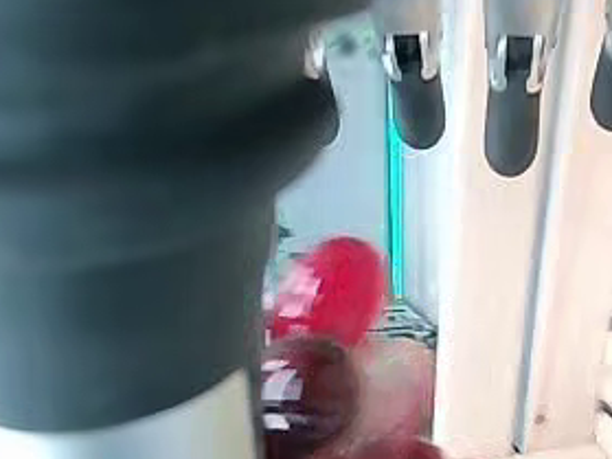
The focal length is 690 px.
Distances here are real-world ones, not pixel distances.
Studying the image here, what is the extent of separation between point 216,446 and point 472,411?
0.411m

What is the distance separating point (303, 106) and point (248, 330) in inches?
0.92

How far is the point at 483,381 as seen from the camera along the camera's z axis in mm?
446

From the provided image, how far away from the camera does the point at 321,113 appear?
0.221 feet

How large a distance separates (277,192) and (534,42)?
115 millimetres

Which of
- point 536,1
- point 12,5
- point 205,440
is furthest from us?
point 536,1

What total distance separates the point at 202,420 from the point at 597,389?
464mm

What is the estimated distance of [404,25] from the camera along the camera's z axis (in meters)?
0.163

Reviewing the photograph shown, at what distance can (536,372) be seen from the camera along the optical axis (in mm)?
451

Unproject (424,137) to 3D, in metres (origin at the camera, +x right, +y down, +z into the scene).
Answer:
(0.033, -0.025, 0.190)

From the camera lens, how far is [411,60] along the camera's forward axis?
0.172 meters

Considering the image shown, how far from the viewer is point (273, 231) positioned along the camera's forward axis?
7.0 cm

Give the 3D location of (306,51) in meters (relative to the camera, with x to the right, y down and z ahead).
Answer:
(0.000, -0.016, 0.064)

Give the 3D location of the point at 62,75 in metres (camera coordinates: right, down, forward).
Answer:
(-0.016, -0.010, 0.053)

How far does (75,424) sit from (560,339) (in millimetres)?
426

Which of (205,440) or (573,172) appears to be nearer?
(205,440)

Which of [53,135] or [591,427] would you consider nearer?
[53,135]

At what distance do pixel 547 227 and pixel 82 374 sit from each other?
15.21 inches

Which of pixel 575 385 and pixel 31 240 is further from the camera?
pixel 575 385

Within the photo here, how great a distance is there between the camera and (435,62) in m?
0.176

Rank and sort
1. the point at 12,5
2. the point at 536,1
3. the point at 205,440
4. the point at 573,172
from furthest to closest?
1. the point at 573,172
2. the point at 536,1
3. the point at 205,440
4. the point at 12,5

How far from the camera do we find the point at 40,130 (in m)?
0.055

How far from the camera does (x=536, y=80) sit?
168 mm
